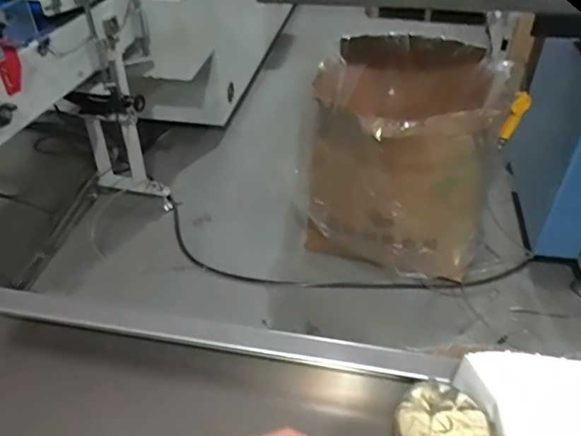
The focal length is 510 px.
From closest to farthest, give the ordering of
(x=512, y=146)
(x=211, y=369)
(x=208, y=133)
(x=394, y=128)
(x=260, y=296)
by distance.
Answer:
(x=211, y=369)
(x=394, y=128)
(x=260, y=296)
(x=512, y=146)
(x=208, y=133)

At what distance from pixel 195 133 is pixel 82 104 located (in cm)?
94.6

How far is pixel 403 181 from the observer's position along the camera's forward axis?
149.7 cm

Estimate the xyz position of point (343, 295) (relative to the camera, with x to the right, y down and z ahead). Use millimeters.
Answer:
(186, 273, 1789)

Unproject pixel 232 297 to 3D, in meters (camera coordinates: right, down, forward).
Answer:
(-0.213, 0.293, 1.873)

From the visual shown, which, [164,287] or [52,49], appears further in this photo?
[164,287]

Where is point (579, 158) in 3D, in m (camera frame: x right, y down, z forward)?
(0.877, -0.179, 1.538)

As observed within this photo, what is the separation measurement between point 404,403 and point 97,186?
6.761ft

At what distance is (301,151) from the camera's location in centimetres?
179.6

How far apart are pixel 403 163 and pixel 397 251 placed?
0.304m

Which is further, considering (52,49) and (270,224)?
(270,224)

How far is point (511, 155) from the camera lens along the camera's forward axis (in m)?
2.152

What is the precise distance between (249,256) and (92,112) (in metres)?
0.914

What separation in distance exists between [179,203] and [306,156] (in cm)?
78.0

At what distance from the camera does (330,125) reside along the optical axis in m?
1.595

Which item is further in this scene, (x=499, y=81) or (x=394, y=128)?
(x=499, y=81)

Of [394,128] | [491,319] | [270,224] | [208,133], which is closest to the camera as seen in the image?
[394,128]

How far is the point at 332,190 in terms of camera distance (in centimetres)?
164.4

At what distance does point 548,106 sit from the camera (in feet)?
6.517

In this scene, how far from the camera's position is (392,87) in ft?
6.475

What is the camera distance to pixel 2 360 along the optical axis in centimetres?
62.3

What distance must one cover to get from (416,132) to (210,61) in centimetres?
129.0

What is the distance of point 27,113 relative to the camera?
4.488 feet
